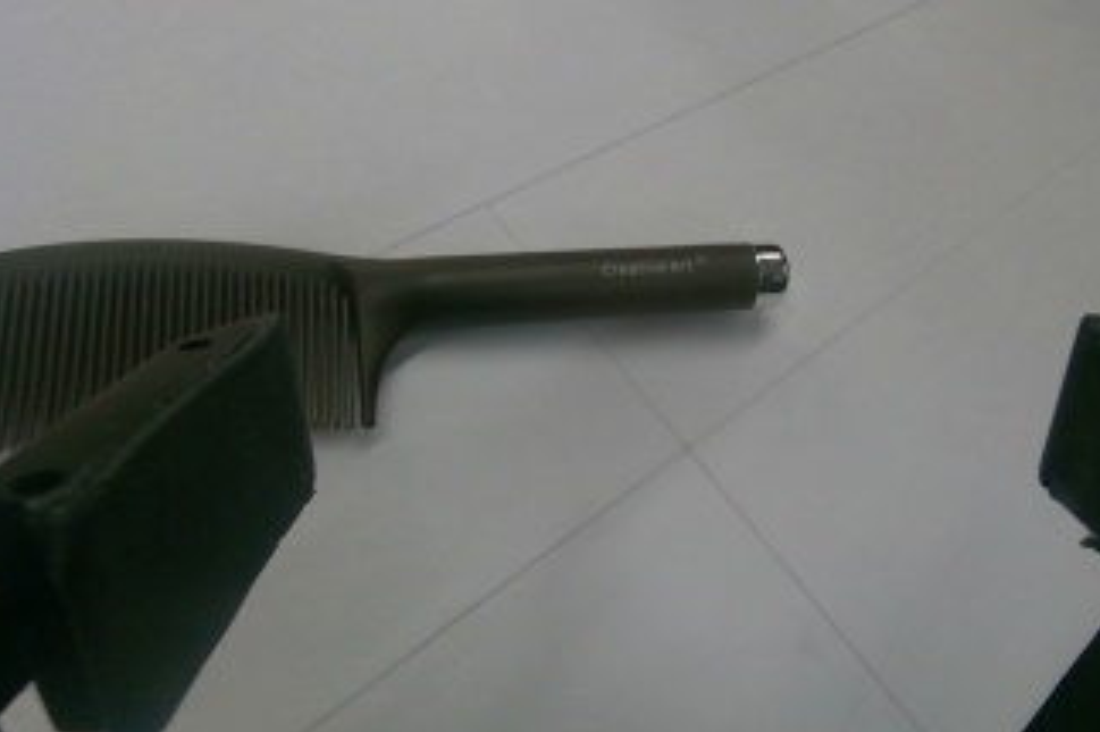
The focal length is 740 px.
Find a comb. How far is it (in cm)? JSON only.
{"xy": [35, 318], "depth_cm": 16.5}
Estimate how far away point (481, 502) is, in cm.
17.6
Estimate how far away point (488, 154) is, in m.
0.221
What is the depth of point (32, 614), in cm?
5.3
